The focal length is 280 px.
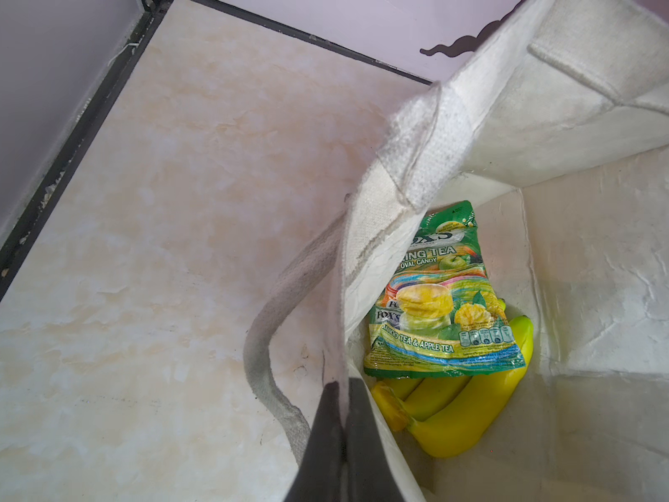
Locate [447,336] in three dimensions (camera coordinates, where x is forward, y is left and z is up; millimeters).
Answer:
(252, -102, -72)

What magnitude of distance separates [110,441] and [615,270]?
0.447 meters

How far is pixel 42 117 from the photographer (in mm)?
343

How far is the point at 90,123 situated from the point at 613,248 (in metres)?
0.595

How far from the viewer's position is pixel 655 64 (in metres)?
0.119

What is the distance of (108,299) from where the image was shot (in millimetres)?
291

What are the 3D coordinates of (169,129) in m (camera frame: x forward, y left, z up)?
(0.364, 0.214, 0.148)

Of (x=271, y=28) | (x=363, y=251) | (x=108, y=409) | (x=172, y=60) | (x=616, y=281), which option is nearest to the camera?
(x=363, y=251)

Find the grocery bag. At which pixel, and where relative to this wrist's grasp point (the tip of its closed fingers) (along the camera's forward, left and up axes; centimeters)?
[630,282], offset (11.4, -22.4, 2.5)

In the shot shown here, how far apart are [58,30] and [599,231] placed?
0.605 metres

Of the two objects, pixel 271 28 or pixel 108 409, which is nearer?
pixel 108 409

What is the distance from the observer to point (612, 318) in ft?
0.729

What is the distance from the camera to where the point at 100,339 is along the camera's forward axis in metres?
0.280

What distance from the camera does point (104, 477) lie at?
25.2cm

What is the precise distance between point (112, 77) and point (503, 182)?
542 millimetres

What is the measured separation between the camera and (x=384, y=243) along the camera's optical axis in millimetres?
116

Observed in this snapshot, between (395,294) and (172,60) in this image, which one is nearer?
(395,294)

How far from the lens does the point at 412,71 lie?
530 mm
